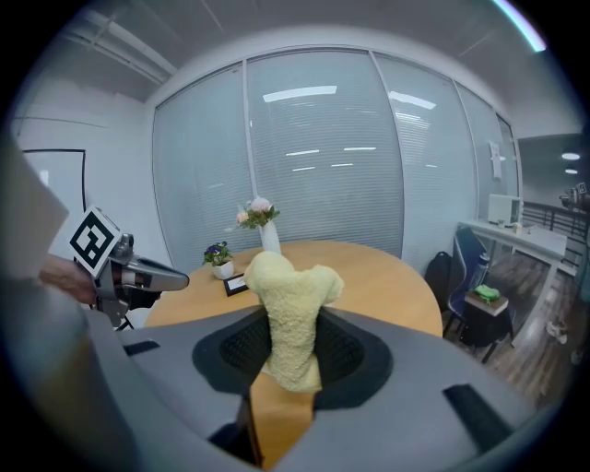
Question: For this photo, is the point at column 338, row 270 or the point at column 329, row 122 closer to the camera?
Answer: point at column 338, row 270

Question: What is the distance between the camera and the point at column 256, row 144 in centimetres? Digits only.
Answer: 85.7

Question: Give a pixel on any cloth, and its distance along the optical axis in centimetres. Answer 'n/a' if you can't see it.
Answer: column 289, row 312, 6.9 centimeters

